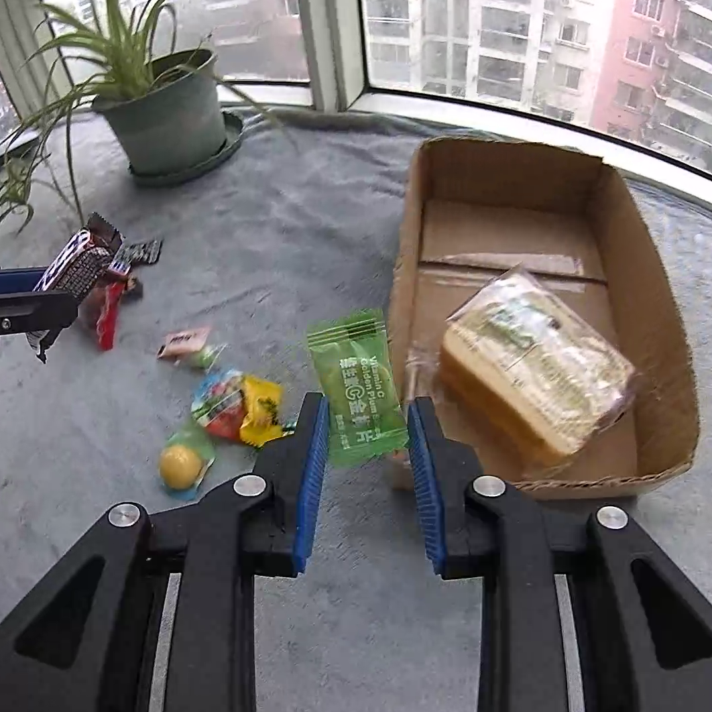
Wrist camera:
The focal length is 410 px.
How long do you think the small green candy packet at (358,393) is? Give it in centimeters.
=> 4.4 cm
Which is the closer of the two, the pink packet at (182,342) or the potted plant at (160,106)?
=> the pink packet
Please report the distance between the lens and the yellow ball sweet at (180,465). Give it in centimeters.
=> 21.5 cm
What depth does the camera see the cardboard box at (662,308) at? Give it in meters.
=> 0.211 m
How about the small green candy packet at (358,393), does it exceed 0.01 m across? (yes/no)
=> yes
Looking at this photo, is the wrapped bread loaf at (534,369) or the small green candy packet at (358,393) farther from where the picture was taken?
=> the wrapped bread loaf
